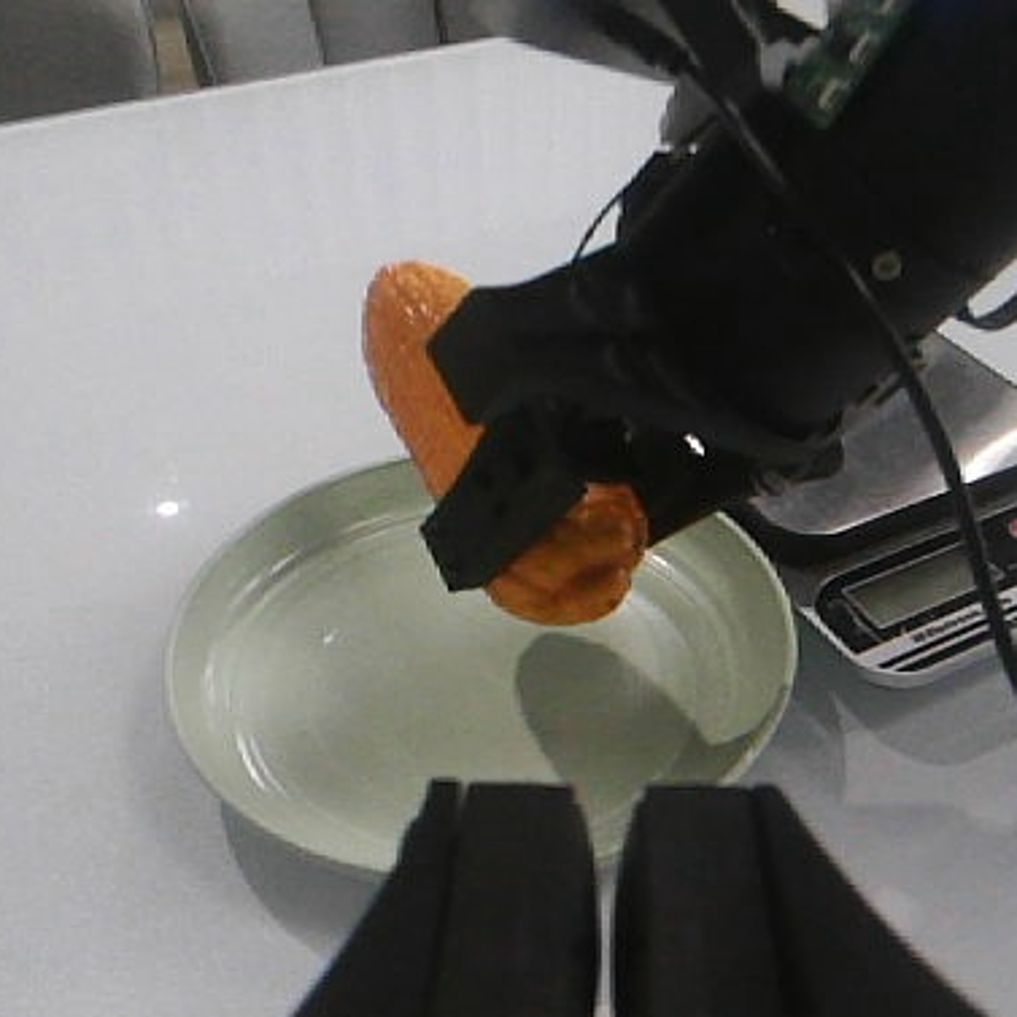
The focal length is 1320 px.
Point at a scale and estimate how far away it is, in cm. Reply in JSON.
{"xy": [864, 543], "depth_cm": 45.5}
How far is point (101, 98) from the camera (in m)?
0.990
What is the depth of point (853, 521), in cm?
45.0
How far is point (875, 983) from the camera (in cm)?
8.2
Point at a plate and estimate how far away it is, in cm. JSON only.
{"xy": [335, 681], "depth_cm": 43.1}
